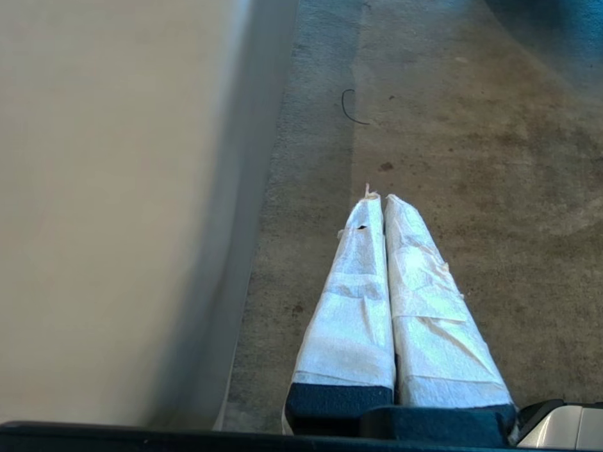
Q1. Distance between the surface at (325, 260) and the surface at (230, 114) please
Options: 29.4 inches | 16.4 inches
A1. 16.4 inches

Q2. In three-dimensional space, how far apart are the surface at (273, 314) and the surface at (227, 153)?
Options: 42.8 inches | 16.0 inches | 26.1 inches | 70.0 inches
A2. 16.0 inches

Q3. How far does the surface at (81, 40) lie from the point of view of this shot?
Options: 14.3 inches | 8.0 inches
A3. 14.3 inches

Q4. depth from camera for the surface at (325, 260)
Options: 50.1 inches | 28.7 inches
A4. 28.7 inches

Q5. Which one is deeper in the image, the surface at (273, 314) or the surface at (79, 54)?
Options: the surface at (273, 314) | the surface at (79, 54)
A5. the surface at (273, 314)

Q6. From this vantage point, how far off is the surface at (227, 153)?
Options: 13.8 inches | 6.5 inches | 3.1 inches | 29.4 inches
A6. 13.8 inches

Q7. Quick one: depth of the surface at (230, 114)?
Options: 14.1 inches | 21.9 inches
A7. 14.1 inches

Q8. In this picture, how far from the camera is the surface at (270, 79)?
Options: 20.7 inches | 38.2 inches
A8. 20.7 inches

